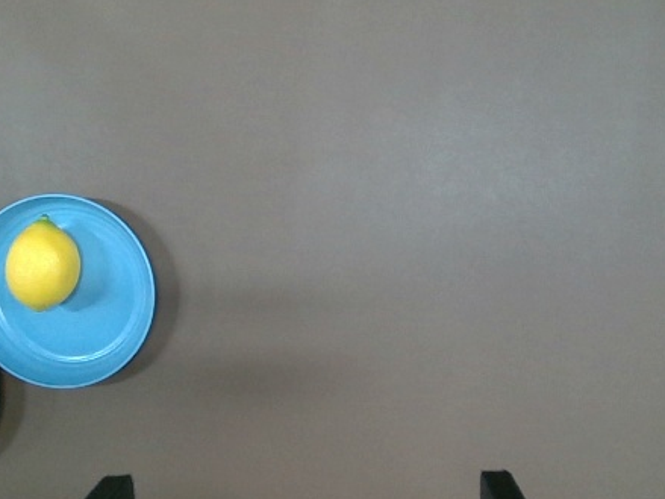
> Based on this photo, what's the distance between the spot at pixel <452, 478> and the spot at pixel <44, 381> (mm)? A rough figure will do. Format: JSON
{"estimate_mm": 437}
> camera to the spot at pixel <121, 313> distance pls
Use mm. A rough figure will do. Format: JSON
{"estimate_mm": 611}
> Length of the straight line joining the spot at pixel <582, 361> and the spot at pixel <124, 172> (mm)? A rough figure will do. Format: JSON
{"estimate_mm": 512}
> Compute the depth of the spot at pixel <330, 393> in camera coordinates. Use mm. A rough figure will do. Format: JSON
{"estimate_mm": 613}
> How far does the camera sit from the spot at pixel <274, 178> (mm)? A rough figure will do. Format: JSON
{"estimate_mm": 604}
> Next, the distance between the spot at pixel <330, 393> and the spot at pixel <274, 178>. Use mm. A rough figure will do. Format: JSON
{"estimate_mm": 231}
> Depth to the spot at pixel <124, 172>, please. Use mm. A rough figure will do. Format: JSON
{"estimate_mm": 613}
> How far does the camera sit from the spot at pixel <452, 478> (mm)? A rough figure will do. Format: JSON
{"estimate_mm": 610}
